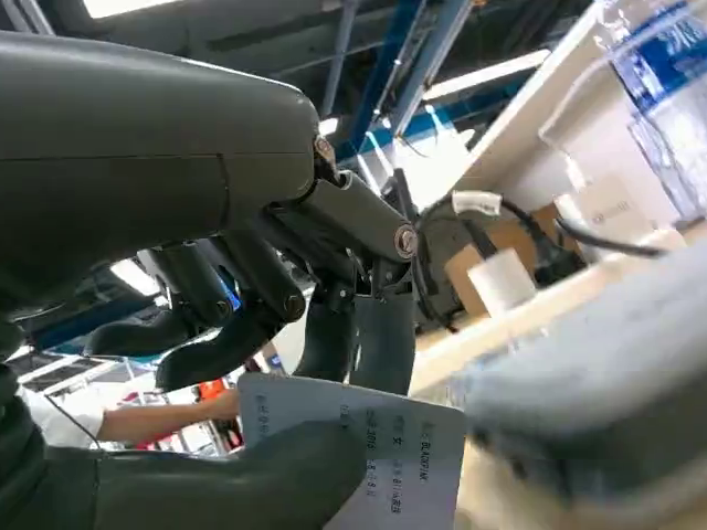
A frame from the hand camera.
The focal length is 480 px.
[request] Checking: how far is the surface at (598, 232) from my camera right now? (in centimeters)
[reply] 30.6
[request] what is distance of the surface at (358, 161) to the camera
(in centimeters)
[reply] 500.4
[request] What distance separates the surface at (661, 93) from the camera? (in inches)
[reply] 13.2
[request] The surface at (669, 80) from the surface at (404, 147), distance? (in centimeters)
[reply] 446.1
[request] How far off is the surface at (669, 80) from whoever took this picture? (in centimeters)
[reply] 32.7
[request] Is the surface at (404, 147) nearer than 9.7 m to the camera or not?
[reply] yes
